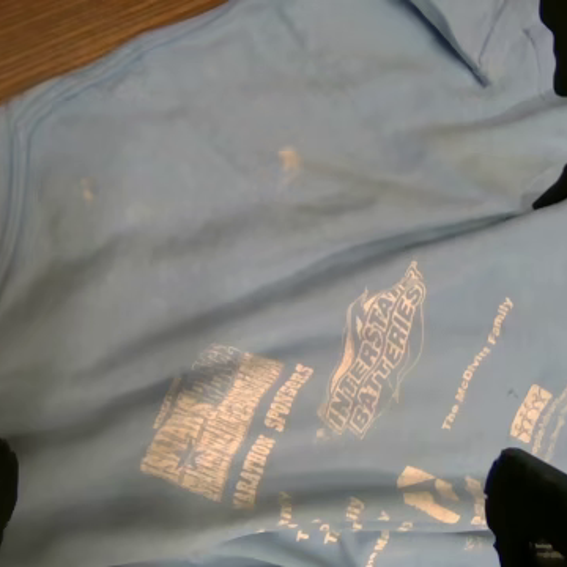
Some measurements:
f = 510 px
Q1. How far should I advance the hand so its fingertips are level with the T-shirt at pixel <270, 317> in m?
A1. 0.194 metres

Q2. What left-right shift would put the TCP in line with the T-shirt at pixel <270, 317> in m?
A2. 0.009 metres to the right

